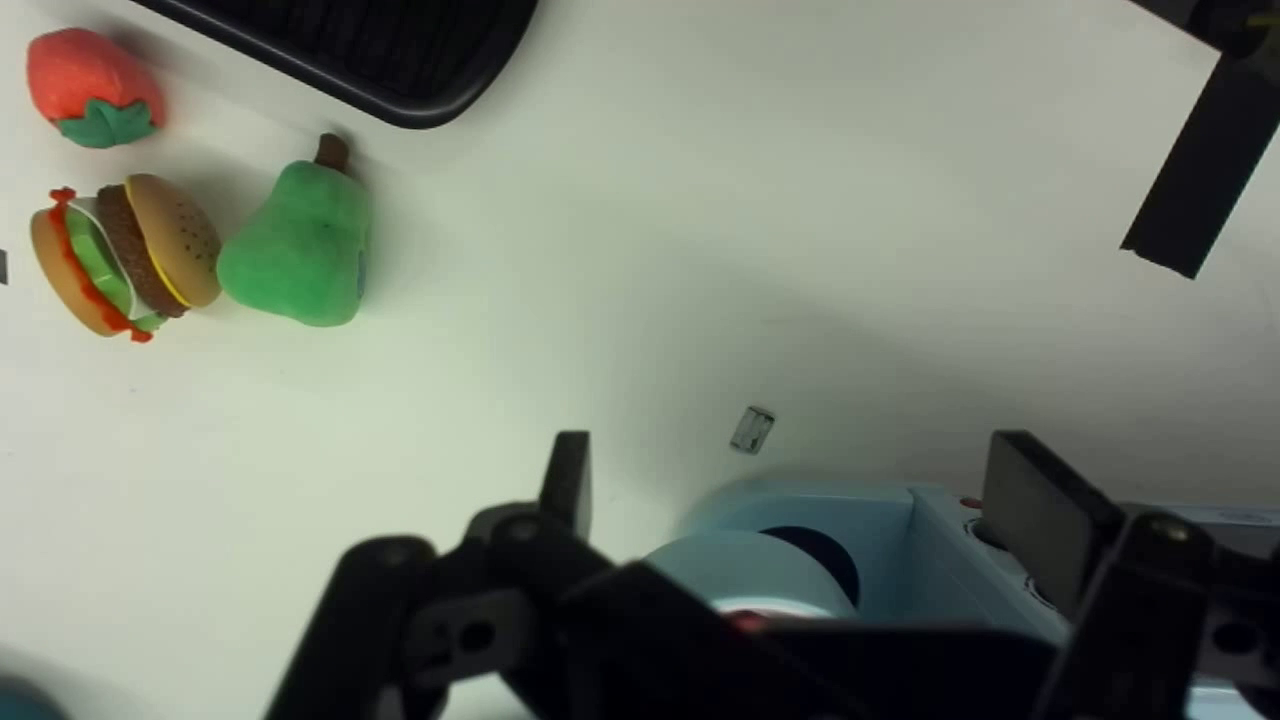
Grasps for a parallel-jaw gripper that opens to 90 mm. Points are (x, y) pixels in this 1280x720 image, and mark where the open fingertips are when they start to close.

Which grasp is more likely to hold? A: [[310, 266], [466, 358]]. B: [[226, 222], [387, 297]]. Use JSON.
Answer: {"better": "B", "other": "finger_hits_object"}

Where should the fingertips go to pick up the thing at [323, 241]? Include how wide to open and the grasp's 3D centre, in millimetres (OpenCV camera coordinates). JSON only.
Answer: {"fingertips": [[241, 203], [390, 290]], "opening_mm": 81, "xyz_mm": [-163, -57, 367]}

